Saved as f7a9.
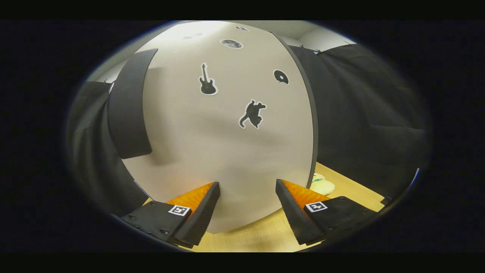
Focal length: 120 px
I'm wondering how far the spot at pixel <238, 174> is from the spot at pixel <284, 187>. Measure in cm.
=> About 6.1 cm.
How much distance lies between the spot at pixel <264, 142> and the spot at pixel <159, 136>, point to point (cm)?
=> About 12.9 cm.
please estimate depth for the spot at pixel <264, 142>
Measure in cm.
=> About 16.3 cm.
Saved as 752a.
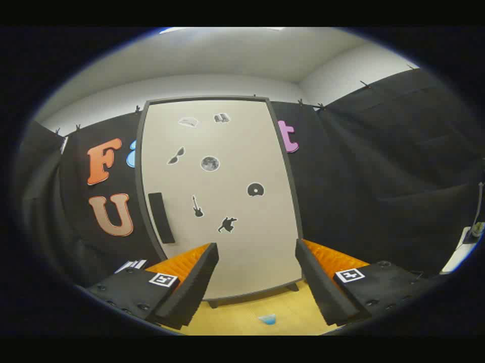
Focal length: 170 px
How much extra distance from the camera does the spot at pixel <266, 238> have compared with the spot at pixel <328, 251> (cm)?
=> About 28.4 cm.
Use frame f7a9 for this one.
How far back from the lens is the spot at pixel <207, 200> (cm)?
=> About 9.8 cm.
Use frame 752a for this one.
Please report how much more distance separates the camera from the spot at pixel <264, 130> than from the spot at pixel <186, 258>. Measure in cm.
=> About 33.0 cm.
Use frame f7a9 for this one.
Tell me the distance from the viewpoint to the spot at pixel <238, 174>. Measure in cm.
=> About 15.3 cm.
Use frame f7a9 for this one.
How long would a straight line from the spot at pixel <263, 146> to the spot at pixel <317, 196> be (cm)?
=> About 9.7 cm.
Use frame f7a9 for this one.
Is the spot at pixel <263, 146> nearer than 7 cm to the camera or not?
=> No.
